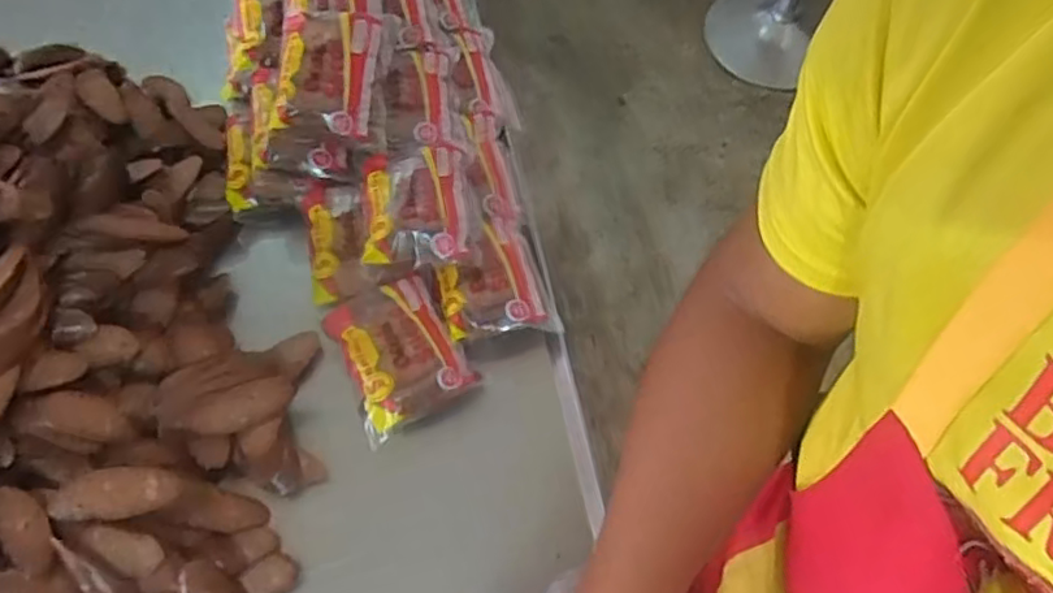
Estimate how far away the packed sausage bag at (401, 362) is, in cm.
68.9
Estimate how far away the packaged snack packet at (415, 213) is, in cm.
72.2
